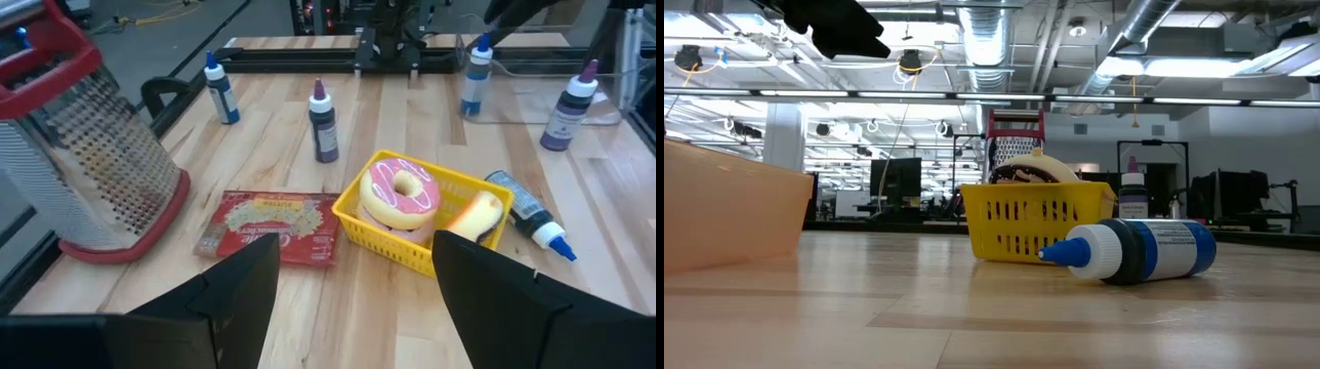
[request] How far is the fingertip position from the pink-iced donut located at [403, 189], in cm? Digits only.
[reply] 25.2
